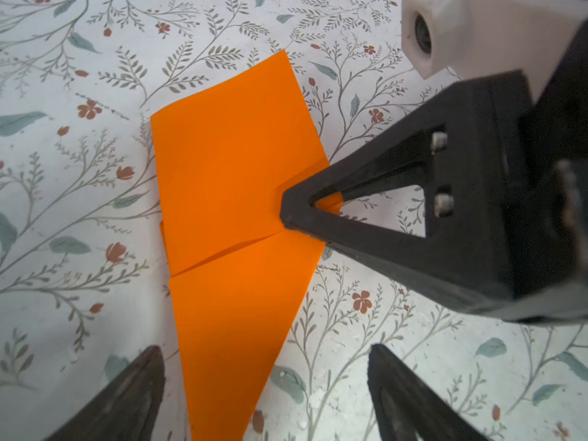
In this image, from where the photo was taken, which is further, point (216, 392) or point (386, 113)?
point (386, 113)

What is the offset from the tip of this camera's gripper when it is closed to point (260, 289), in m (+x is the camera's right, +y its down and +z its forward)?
(-0.007, -0.017, 0.031)

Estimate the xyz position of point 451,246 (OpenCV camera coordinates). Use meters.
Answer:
(0.043, 0.007, 0.073)

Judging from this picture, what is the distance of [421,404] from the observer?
2.70 inches

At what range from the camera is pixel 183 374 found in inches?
4.69

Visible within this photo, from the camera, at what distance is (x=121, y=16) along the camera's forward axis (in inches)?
8.38

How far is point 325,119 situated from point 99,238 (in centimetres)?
19.5

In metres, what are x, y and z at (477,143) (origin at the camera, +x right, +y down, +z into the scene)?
(0.053, -0.021, 0.078)

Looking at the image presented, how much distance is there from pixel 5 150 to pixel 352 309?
0.253 meters

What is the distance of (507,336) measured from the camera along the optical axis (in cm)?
19.2

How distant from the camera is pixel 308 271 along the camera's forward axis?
0.125m

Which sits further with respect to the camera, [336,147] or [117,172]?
[336,147]

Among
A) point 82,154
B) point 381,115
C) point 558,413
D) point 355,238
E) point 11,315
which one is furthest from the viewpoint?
point 381,115

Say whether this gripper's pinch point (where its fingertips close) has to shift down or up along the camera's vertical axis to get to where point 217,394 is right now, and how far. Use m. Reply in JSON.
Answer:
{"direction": "down", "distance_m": 0.030}

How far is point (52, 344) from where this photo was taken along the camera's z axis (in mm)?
118

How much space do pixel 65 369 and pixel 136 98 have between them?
17.8 cm

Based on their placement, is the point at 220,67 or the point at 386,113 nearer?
the point at 220,67

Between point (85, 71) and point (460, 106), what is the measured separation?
0.836 ft

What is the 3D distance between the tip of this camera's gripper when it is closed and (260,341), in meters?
0.029

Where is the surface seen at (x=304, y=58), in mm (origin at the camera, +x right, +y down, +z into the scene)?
(10, -153, 251)

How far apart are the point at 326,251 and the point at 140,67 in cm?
21.0

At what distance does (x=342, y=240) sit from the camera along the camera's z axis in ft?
0.314

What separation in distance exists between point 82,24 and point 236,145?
0.201 metres

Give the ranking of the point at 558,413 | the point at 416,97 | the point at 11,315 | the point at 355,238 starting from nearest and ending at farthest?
1. the point at 355,238
2. the point at 11,315
3. the point at 558,413
4. the point at 416,97

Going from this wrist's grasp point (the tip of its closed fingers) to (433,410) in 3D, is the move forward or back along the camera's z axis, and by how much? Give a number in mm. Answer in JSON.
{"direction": "back", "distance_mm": 27}

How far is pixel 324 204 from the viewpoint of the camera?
0.392ft

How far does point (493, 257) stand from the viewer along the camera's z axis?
67 mm
